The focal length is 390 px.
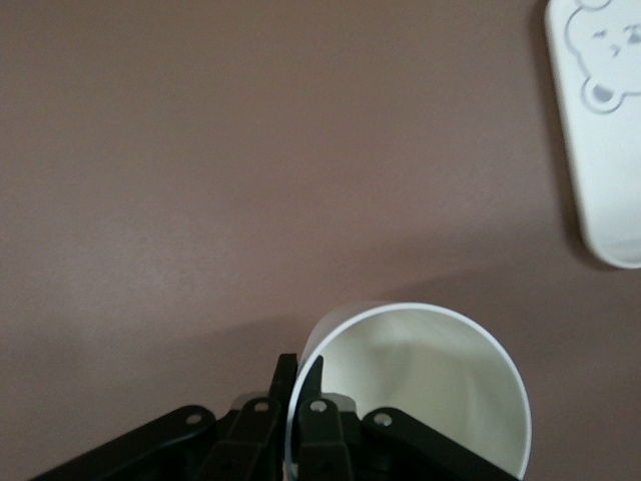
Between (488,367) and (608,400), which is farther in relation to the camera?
(608,400)

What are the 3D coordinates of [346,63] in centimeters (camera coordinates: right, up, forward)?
(1.7, 13.7, 29.2)

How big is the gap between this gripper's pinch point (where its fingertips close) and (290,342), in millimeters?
122

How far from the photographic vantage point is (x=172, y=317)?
285 mm

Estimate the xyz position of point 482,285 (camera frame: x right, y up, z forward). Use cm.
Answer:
(11.8, -3.0, 28.8)

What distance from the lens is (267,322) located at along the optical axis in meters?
0.286

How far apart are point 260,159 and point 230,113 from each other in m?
0.042

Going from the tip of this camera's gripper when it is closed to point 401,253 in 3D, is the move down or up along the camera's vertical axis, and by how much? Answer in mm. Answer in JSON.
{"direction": "up", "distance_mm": 56}

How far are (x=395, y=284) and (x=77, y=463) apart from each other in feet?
0.742

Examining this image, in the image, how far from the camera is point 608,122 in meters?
0.290

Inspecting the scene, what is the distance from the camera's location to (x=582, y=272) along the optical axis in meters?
0.289

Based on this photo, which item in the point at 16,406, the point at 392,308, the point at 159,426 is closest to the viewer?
the point at 159,426

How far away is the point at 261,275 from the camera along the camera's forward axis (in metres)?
0.287

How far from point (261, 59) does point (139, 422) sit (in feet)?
0.933

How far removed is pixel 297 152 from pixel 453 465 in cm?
23.7

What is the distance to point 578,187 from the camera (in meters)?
0.287

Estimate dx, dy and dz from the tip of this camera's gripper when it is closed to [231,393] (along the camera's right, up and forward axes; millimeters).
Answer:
(-57, -47, 120)

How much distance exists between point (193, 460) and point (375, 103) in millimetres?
259

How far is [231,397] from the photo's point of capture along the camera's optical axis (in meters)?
0.284

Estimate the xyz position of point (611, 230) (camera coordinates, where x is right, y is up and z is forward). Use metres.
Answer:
(0.215, 0.010, 0.287)

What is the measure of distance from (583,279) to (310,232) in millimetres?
207

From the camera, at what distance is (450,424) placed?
0.169m

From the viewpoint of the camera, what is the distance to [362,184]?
0.949 ft

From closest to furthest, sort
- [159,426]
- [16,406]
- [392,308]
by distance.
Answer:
[159,426]
[392,308]
[16,406]

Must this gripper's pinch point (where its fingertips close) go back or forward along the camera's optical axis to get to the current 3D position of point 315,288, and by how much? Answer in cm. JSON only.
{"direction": "forward", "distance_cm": 12.3}

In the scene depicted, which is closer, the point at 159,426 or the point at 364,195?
the point at 159,426
